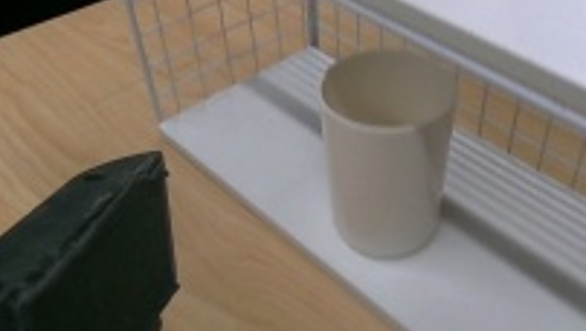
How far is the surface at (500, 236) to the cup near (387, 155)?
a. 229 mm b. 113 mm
b
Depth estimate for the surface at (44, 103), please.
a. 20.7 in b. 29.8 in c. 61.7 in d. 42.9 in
a
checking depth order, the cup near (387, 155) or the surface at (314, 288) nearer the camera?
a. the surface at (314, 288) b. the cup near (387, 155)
b
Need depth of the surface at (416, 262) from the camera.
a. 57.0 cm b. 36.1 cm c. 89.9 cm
b
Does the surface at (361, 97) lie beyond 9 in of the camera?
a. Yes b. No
a
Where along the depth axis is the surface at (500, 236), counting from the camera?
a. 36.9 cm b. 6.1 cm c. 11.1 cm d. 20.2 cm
a
